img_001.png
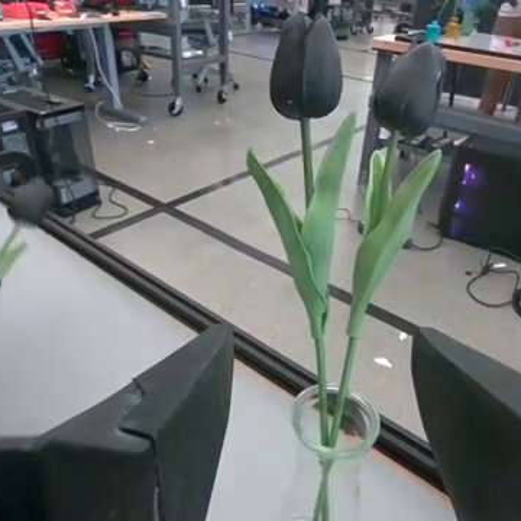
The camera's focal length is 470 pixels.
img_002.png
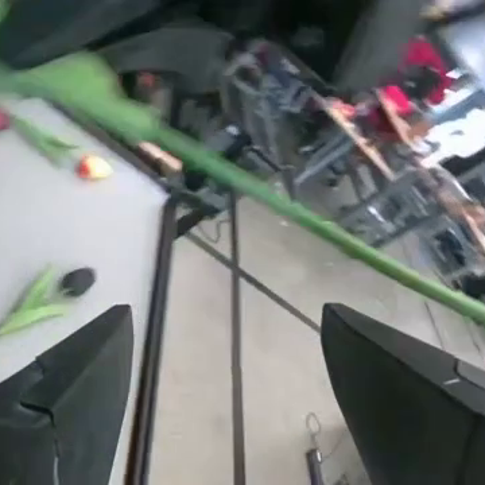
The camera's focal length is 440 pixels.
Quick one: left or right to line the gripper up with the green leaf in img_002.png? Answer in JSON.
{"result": "left"}
